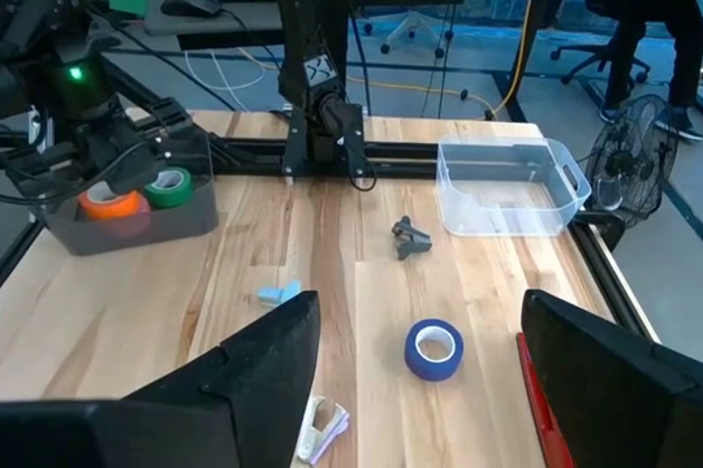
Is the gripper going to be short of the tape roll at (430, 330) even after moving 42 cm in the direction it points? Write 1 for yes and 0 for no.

0

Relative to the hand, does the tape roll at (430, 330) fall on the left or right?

right

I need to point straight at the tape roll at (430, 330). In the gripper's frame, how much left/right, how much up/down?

3.7 cm right, then 20.6 cm down

